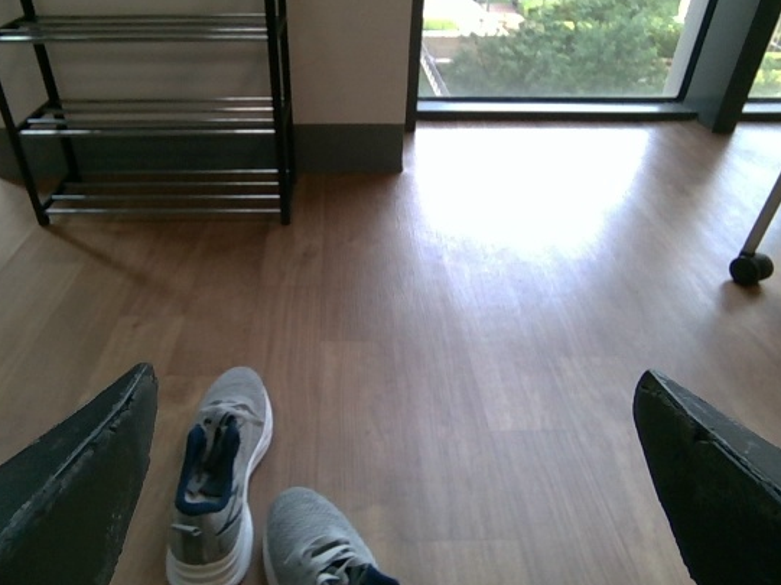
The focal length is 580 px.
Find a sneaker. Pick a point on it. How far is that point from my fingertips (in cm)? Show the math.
Where the fingertips would meet: pixel (394, 384), depth ≈ 10.0 cm
Sneaker: pixel (228, 439), depth ≈ 58.8 cm
Ahead = object depth − fingertip depth = 58.8 − 10.0 = 48.8 cm
Right of the fingertips ≈ -13.2 cm
Down from the fingertips ≈ 16.7 cm
Straight-line distance = √(ahead² + right² + down²) = √(48.8² + (-13.2)² + 16.7²) = 53.2 cm
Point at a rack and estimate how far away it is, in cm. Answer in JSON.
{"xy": [75, 198], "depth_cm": 119.2}
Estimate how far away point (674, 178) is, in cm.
132.7
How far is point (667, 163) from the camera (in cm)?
139.8
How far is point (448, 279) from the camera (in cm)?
98.2
